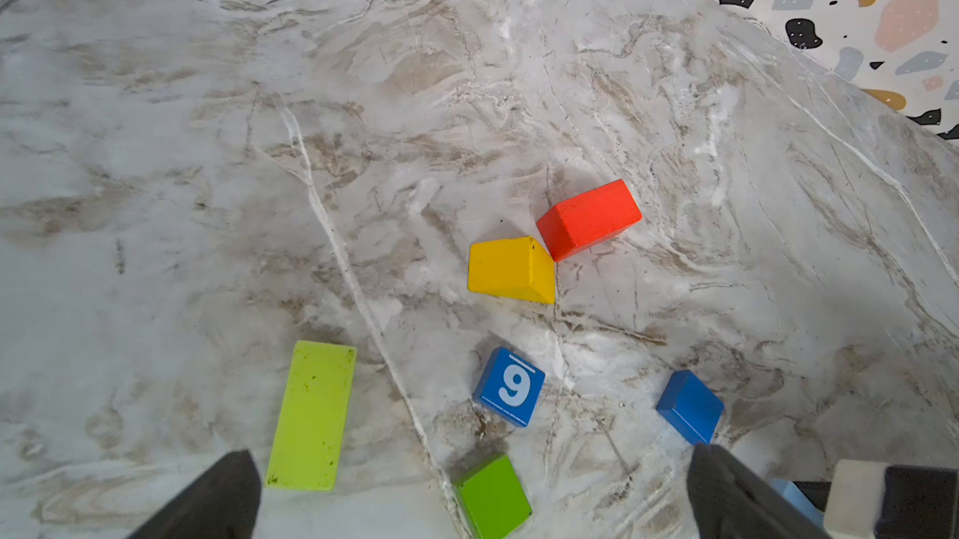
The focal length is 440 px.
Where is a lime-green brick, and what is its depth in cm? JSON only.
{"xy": [301, 460], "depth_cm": 19.9}
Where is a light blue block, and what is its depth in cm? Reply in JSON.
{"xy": [512, 379], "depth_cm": 24.1}
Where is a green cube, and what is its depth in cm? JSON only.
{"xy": [491, 490], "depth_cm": 21.8}
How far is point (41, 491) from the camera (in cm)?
18.0
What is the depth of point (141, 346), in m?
0.208
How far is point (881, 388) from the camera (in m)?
0.341
